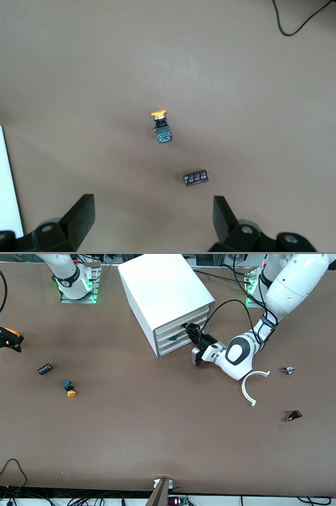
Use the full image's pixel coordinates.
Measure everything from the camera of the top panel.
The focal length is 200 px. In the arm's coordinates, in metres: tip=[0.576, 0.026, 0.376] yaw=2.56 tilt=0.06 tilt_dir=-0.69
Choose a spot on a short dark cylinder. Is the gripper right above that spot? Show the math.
Short dark cylinder: pixel (195, 177)
Going straight down, the gripper lands at: (172, 134)
Error right in the picture ≈ 0.060 m
Error up in the picture ≈ -0.116 m
Picture right, in the arm's axes = (cos(yaw), sin(yaw)) = (cos(2.56), sin(2.56)) = (-0.836, 0.549)
Picture up, in the arm's axes = (-sin(yaw), cos(yaw)) = (-0.549, -0.836)
Move = error right * picture right + error up * picture up = 0.060 * (-0.836, 0.549) + (-0.116) * (-0.549, -0.836) = (0.014, 0.130) m
Goal = tip + move = (0.576, 0.026) + (0.014, 0.130) = (0.590, 0.156) m
Distance to move = sqrt(0.014^2 + 0.130^2) = 0.131 m
Lined up (within 0.02 m)? 0.131 >= 0.02, so no
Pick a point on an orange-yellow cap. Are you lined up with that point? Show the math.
Orange-yellow cap: pixel (158, 113)
Going straight down, the gripper lands at: (172, 134)
Error right in the picture ≈ -0.033 m
Error up in the picture ≈ 0.054 m
Picture right, in the arm's axes = (cos(yaw), sin(yaw)) = (cos(2.56), sin(2.56)) = (-0.836, 0.549)
Picture up, in the arm's axes = (-sin(yaw), cos(yaw)) = (-0.549, -0.836)
Move = error right * picture right + error up * picture up = -0.033 * (-0.836, 0.549) + 0.054 * (-0.549, -0.836) = (-0.002, -0.063) m
Goal = tip + move = (0.576, 0.026) + (-0.002, -0.063) = (0.574, -0.037) m
Distance to move = sqrt((-0.002)^2 + (-0.063)^2) = 0.063 m
Lined up (within 0.02 m)? 0.063 >= 0.02, so no
